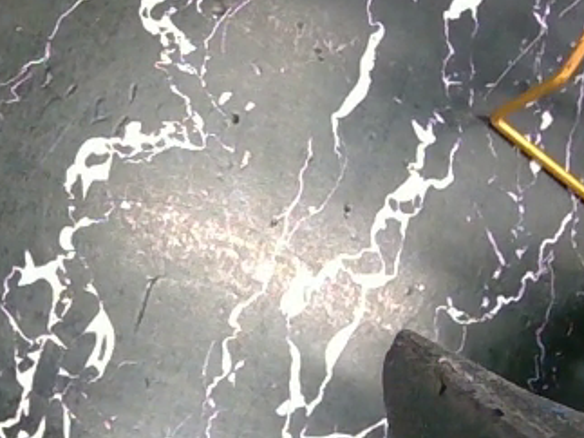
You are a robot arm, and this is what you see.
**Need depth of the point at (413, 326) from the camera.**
I'd say 36.3 centimeters.

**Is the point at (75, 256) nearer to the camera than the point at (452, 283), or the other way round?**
The point at (75, 256), it seems.

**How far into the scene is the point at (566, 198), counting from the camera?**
Close to 39.3 centimeters.

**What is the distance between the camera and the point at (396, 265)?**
Estimated at 36.4 centimeters.

